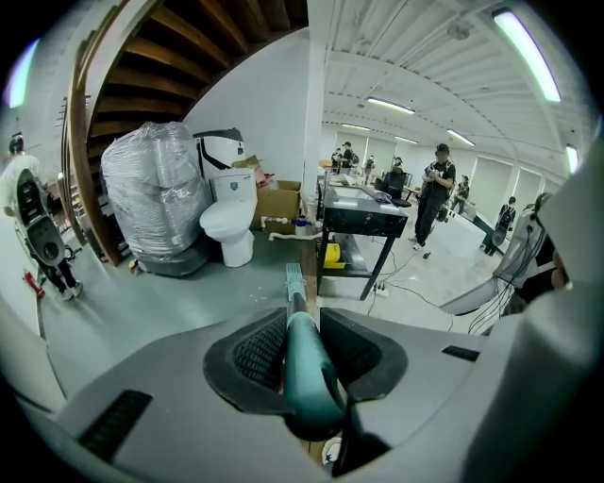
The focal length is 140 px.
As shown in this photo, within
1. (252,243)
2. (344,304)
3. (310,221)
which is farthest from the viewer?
(310,221)

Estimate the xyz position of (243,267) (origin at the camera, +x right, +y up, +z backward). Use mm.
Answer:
(-492, -245, -1188)

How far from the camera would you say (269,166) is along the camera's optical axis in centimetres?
177.6

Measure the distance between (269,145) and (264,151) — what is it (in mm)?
95

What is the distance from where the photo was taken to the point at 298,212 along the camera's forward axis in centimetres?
155.7

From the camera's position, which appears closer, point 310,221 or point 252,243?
point 252,243

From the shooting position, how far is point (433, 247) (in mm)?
2211

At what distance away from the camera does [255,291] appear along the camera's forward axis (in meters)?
1.004

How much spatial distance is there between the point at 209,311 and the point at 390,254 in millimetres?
2314

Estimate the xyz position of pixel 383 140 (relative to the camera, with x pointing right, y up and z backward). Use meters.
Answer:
(3.882, 4.654, -5.355)

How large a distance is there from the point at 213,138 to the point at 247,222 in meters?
1.002

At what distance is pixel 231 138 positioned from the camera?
1.260 meters

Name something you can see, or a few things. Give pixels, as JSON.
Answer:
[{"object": "grey-green floor", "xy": [171, 303]}, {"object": "flat mop", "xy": [304, 351]}]

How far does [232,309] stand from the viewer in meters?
0.855

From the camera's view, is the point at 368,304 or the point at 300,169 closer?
the point at 368,304

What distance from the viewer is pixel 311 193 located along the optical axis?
2903 millimetres

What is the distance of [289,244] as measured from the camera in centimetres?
152.2

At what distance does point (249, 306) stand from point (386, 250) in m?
1.039
